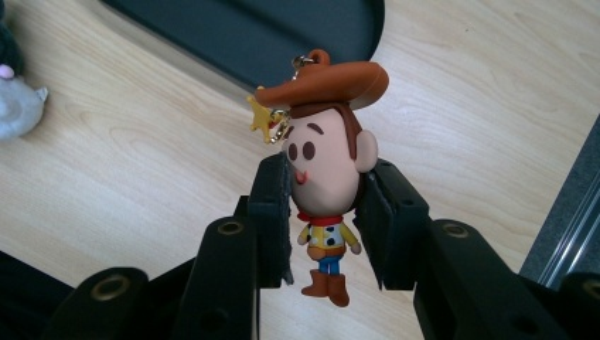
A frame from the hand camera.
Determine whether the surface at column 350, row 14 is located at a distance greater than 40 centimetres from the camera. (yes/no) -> no
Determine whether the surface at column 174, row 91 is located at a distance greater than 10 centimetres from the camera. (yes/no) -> yes
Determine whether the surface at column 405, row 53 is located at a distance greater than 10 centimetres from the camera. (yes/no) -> yes
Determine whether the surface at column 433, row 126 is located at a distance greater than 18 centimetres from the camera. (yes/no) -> yes
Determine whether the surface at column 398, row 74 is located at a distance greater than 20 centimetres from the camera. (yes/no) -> yes
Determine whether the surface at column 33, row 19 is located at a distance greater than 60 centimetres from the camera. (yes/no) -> no
